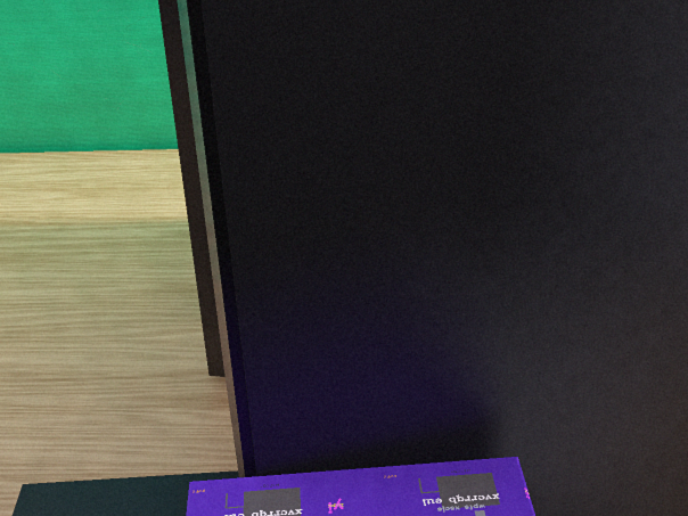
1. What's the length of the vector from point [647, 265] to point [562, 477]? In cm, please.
7.7 centimetres
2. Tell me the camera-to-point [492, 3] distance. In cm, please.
27.3 centimetres.
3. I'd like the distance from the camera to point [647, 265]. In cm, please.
Around 31.9 centimetres.
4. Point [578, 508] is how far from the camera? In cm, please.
35.9 centimetres.
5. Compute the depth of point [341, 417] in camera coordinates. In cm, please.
Roughly 32.6 centimetres from the viewpoint.
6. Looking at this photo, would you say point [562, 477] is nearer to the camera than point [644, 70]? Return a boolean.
false
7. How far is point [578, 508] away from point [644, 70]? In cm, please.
Roughly 14.8 centimetres.
